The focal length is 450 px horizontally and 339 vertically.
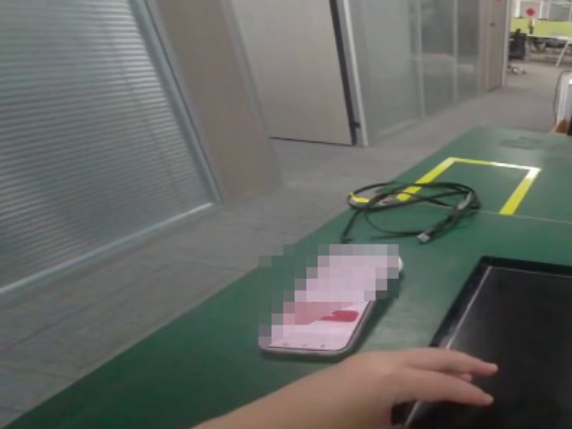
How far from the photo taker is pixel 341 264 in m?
0.476

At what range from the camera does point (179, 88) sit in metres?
2.094

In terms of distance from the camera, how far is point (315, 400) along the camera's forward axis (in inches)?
11.03

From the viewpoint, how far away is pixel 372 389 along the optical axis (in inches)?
10.75

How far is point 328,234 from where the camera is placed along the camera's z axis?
2.086 feet

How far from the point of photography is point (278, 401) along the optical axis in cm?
29.2

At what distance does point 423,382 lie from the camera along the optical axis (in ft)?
0.909

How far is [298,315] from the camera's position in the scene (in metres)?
0.451
